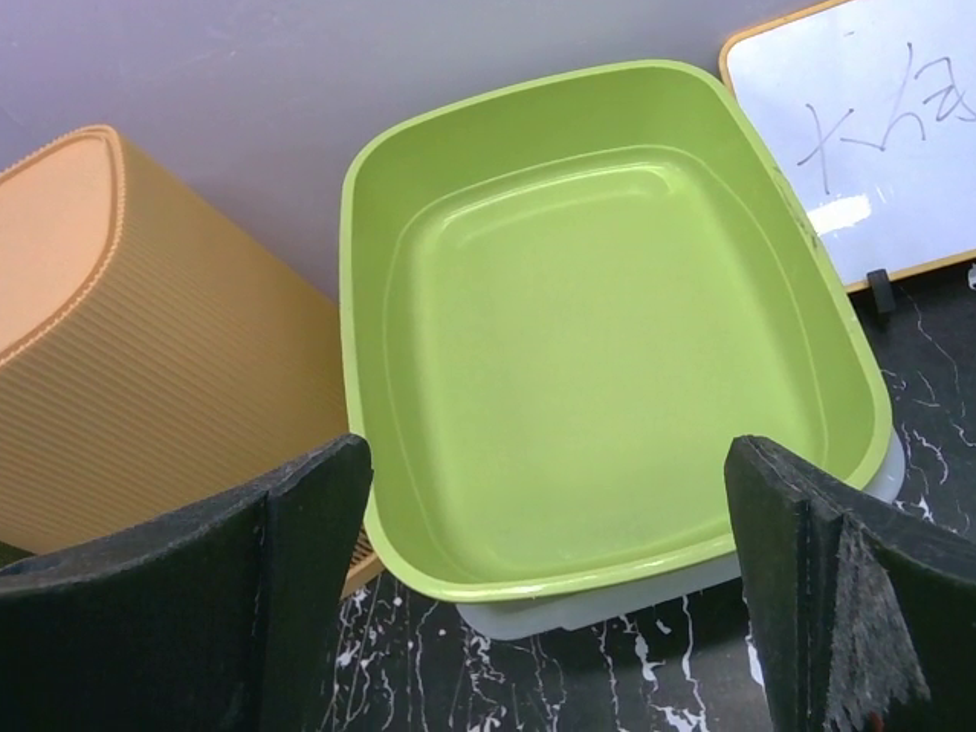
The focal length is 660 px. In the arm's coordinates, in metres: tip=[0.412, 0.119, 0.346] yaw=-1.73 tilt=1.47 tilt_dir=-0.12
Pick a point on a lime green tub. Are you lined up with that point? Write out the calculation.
Lime green tub: at (602, 320)
Spot straight below the gripper: (750, 675)
Offset right in the image: about -0.058 m
Offset up in the image: about 0.224 m
Image right, in the arm's axes = (cos(yaw), sin(yaw)) = (cos(-1.73), sin(-1.73)) = (-0.159, -0.987)
Image up, in the arm's axes = (-sin(yaw), cos(yaw)) = (0.987, -0.159)
Move = offset right * image right + offset up * image up = -0.058 * (-0.159, -0.987) + 0.224 * (0.987, -0.159) = (0.230, 0.022) m
New position = tip + move = (0.412, 0.119) + (0.230, 0.022) = (0.642, 0.141) m
Length of the move = sqrt(0.230^2 + 0.022^2) = 0.231 m
Lined up (within 0.02 m)? 0.231 >= 0.02, so no
